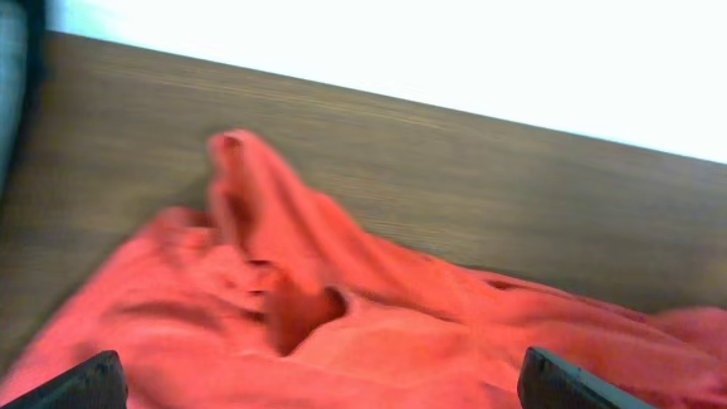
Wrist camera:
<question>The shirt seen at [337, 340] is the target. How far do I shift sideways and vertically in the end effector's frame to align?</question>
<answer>right by 0.7cm, then down by 8.3cm</answer>
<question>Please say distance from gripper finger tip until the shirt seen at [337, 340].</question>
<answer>13.4cm</answer>
